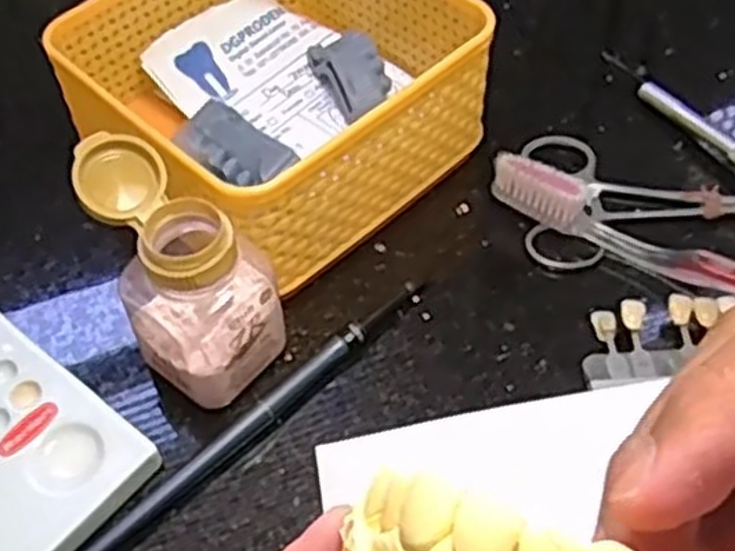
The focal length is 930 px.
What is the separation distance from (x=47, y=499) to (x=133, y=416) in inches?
1.61

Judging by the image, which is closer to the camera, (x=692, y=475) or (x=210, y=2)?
(x=692, y=475)

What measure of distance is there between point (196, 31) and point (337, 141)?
0.113 meters

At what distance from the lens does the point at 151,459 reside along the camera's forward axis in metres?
0.299

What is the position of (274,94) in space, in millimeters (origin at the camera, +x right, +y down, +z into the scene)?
(-40, -78, 396)

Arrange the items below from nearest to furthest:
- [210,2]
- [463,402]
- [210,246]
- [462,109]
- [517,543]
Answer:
1. [517,543]
2. [210,246]
3. [463,402]
4. [462,109]
5. [210,2]

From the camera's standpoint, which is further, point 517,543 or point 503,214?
point 503,214

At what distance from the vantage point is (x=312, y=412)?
31.8 centimetres

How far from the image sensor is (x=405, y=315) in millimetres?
340

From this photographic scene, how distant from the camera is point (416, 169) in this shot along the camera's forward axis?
1.173 feet

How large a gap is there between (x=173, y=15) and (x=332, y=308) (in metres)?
0.150

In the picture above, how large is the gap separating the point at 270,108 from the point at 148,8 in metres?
0.066

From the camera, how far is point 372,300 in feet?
1.135

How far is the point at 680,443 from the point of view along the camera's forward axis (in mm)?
130

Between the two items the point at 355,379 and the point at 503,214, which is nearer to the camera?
the point at 355,379

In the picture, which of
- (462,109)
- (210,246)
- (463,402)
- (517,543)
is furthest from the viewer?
(462,109)

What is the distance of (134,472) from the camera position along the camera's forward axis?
0.973 ft

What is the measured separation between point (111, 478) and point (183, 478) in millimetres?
23

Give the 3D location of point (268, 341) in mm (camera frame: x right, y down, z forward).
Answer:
(-34, 23, 318)

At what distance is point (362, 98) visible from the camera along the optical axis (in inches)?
14.55

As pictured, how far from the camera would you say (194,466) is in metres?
0.305

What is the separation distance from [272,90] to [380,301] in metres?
0.113

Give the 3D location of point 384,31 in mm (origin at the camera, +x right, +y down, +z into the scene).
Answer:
(7, -108, 408)
